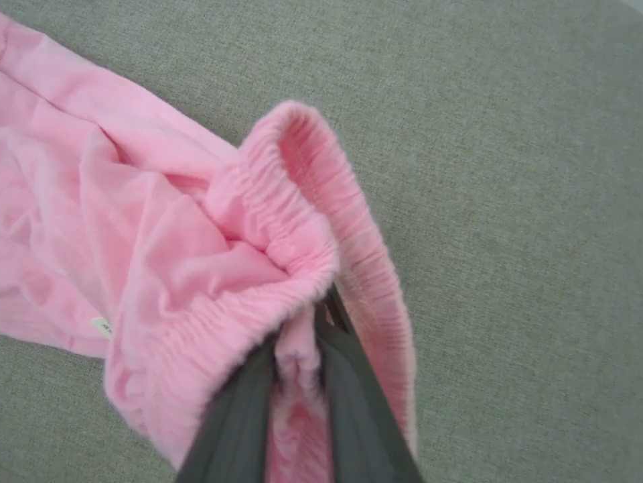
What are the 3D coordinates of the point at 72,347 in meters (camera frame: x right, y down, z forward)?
(-0.134, 0.057, 0.167)

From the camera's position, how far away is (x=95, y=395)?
0.554 feet

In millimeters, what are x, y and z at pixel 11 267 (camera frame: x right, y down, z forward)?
(-163, 14, 159)

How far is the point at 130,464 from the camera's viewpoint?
16.7 centimetres

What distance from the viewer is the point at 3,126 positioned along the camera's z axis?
0.556 feet

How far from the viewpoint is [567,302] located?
0.197 metres

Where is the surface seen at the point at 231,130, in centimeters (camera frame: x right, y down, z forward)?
(-5.2, -6.4, 18.8)

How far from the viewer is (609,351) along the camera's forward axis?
19.5cm

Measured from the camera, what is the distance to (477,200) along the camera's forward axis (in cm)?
19.9

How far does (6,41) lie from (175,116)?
0.123 m

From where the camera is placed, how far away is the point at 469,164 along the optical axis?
202 mm

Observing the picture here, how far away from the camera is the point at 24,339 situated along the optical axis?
16.7cm

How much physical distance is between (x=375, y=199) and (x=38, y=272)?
18.5cm

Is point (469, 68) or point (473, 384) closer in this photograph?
point (473, 384)

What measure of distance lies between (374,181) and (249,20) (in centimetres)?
13.2

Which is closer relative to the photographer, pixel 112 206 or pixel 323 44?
pixel 112 206

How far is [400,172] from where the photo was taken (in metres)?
0.195

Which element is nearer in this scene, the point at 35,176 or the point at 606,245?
the point at 35,176

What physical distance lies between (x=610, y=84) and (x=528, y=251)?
5.72 inches

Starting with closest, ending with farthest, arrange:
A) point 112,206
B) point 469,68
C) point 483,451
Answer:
point 112,206
point 483,451
point 469,68

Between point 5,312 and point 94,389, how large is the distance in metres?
0.063

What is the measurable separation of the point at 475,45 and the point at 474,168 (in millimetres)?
90

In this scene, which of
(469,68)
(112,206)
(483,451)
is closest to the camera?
(112,206)
